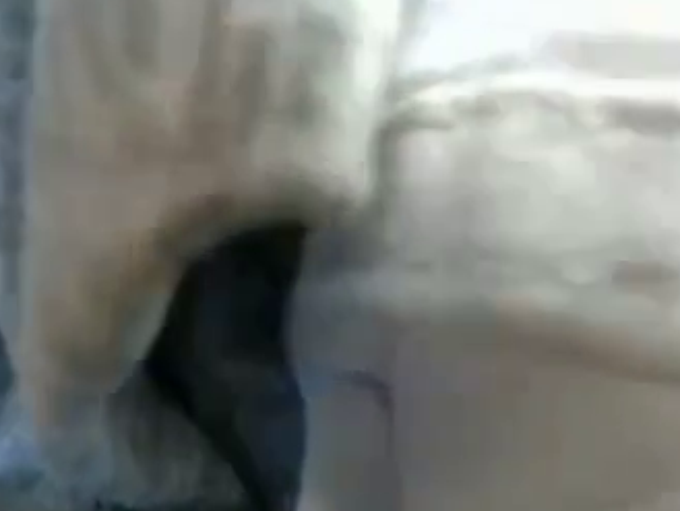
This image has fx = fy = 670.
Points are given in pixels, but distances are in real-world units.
[request] Distance of the point at [242, 491] relative to the point at [430, 474]? Round it.
[reply] 2 cm.
[request] Where along the depth axis is the point at [544, 497], counting from the camera? Round it.
[reply] 5 cm.
[request] Tell me the distance from the viewpoint to the point at [414, 481]. Round it.
[reply] 5 cm.
[request] Please tell me the depth of the point at [430, 474] as seen from the camera. Round it.
[reply] 5 cm.
[request] Looking at this photo, what's the depth of the point at [362, 509]? Round it.
[reply] 5 cm.
[request] Estimate the distance from the camera to the point at [441, 489]. Round it.
[reply] 5 cm.
[request] Tell me how far into the scene the point at [156, 501] sits, measured from the camera. Round it.
[reply] 6 cm.
